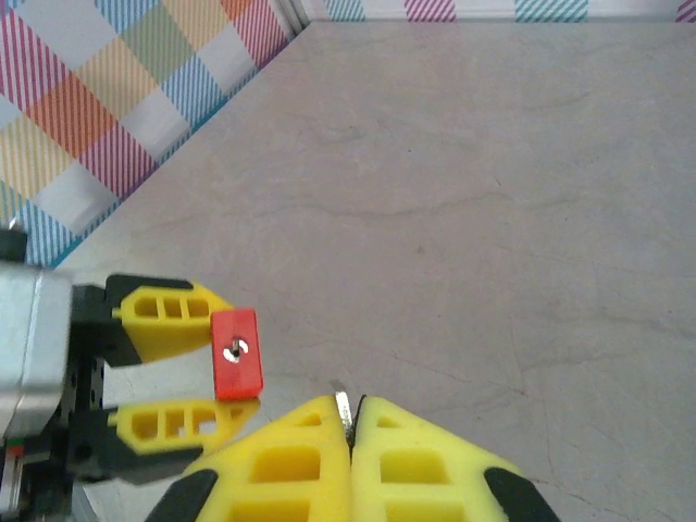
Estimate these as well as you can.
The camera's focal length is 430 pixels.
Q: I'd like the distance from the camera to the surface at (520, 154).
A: Roughly 41.1 centimetres from the viewpoint.
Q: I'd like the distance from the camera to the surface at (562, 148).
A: Roughly 39.6 centimetres from the viewpoint.
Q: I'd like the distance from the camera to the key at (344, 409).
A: Roughly 8.5 centimetres from the viewpoint.
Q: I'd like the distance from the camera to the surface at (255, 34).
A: Roughly 77.6 centimetres from the viewpoint.
